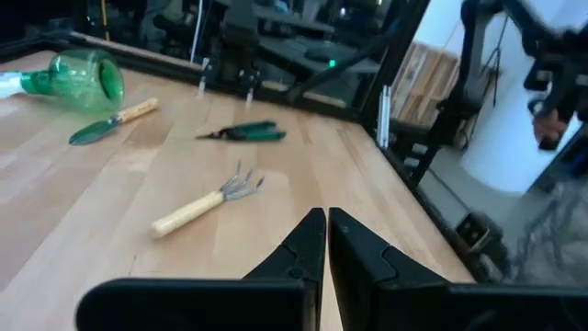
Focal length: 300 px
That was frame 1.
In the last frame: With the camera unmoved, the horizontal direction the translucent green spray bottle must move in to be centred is right.
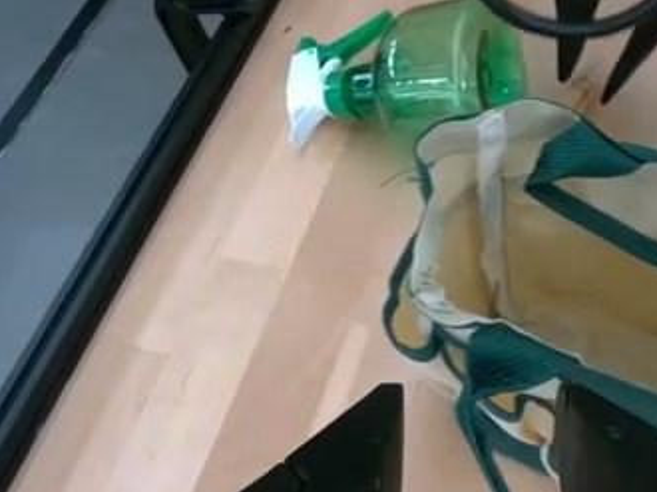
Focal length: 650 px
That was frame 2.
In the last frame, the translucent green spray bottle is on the right.
